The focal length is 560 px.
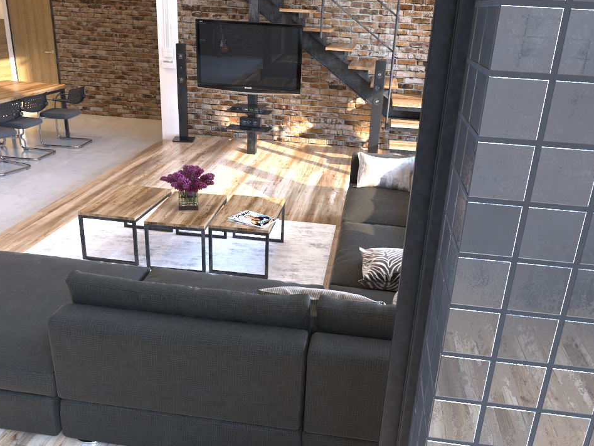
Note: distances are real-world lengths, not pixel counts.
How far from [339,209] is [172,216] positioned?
1.82m

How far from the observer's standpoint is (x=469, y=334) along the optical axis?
0.50 m

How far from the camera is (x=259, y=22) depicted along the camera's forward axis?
6.11 m

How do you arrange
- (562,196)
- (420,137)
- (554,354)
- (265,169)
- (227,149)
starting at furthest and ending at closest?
(227,149)
(265,169)
(420,137)
(554,354)
(562,196)

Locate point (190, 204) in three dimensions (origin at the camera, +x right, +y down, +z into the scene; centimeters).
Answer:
(-73, -13, 384)

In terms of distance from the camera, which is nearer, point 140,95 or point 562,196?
point 562,196

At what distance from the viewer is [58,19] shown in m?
9.17

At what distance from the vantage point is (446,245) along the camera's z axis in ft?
1.79

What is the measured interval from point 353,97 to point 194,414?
5.70 metres

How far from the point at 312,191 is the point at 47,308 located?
3.33 meters

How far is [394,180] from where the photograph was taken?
4.40 m

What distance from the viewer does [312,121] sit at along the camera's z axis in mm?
7377

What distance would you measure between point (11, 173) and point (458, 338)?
6764 mm

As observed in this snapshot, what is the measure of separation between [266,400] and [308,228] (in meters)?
2.63

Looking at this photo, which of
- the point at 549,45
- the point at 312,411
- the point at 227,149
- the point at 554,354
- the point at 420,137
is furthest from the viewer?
the point at 227,149

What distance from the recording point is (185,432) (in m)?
2.14

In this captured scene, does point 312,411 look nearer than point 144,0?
Yes

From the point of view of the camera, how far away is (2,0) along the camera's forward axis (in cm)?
910

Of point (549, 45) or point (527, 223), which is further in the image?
point (527, 223)

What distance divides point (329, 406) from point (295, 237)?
2.45 m

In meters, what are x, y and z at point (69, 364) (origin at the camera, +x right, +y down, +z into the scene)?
(-0.86, 0.54, 2.11)

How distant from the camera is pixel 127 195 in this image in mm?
4082

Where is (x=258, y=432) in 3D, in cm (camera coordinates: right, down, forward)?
(-14, 79, 209)
